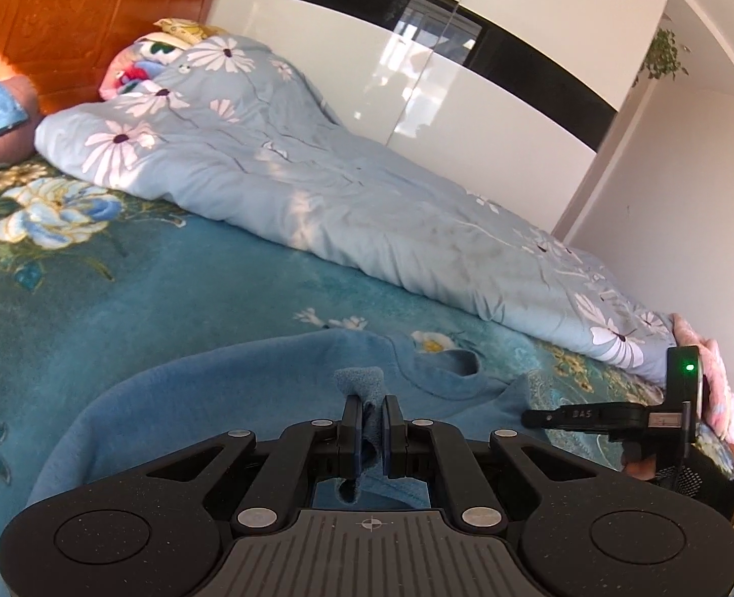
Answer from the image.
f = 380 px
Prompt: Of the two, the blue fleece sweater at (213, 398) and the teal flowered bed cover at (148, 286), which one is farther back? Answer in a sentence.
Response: The teal flowered bed cover is more distant.

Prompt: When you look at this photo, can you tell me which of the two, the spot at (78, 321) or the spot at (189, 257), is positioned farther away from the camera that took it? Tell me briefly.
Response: Farther: the spot at (189, 257)

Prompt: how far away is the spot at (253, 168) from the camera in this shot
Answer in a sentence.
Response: I'd say 54.0 centimetres.

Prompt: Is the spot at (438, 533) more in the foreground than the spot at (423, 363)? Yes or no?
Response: yes

